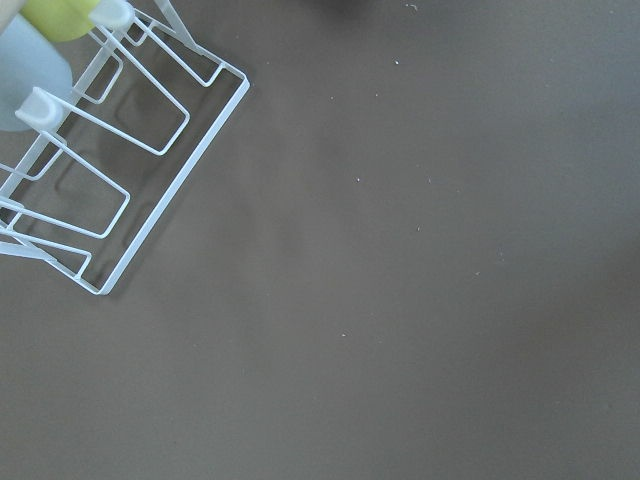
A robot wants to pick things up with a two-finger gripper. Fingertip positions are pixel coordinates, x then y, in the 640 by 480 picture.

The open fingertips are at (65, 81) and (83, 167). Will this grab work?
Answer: Yes

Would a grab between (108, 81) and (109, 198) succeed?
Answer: No

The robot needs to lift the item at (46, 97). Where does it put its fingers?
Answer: [[11, 125], [121, 105]]

